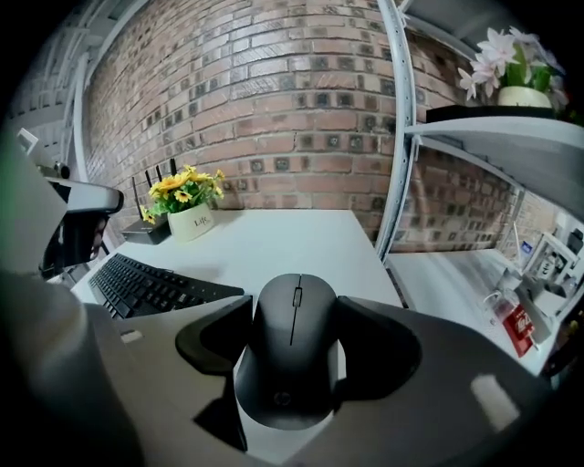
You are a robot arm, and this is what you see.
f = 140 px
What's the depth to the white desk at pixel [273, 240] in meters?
0.298m

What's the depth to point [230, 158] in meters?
0.397m

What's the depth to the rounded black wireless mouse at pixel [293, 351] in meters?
0.063m

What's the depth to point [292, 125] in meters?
0.331m

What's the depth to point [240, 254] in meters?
0.258m

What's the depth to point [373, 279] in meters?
0.188m

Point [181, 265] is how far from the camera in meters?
0.228m

